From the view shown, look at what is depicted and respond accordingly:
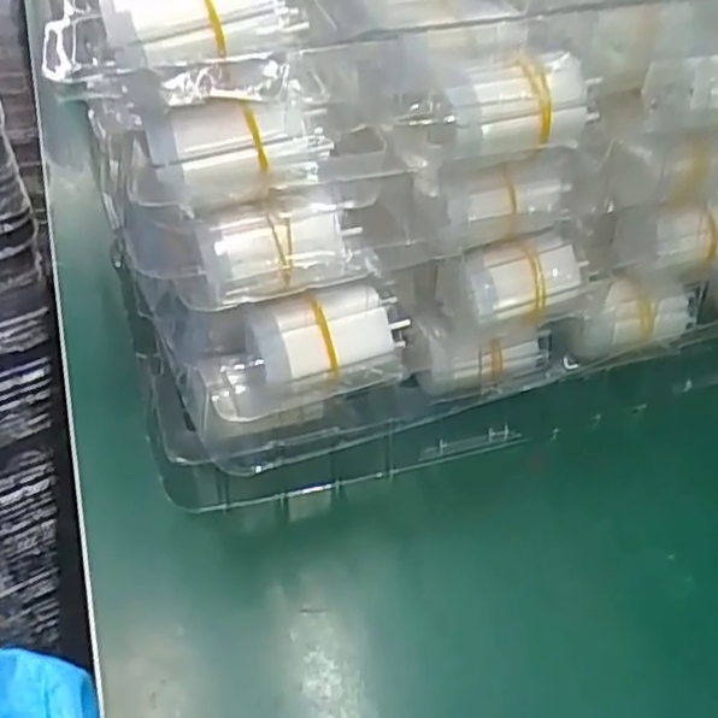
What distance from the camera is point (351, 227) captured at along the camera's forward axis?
12.09 inches

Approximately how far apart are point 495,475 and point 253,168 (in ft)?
0.63

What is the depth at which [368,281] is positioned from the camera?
31.4cm

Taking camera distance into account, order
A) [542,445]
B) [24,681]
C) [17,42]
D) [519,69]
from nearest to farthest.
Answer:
[24,681] → [519,69] → [542,445] → [17,42]

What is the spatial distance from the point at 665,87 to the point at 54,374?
0.51 metres

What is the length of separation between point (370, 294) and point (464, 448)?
93 mm

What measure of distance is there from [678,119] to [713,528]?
8.04 inches

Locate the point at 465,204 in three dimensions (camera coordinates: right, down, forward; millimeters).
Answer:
(45, -65, 322)

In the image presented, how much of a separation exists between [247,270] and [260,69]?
0.07 m

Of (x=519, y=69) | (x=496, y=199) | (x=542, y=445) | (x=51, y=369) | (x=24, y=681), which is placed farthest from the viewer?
(x=51, y=369)

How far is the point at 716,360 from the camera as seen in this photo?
39.7cm

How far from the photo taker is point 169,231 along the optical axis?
10.90 inches

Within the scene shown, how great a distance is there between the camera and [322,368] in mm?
302

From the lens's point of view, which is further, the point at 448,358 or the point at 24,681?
the point at 448,358

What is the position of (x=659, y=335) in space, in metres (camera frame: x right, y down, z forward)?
(0.152, -0.012, 0.389)

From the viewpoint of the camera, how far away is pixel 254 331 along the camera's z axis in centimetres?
30.4

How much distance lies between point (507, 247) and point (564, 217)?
1.13 inches

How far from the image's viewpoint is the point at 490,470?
0.37 meters

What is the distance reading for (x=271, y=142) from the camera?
271 mm

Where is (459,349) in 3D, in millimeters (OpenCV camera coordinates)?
(46, -4, 348)

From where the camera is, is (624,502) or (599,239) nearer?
(599,239)

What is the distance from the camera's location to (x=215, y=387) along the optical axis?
32.8cm

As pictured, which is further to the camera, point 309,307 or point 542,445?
point 542,445
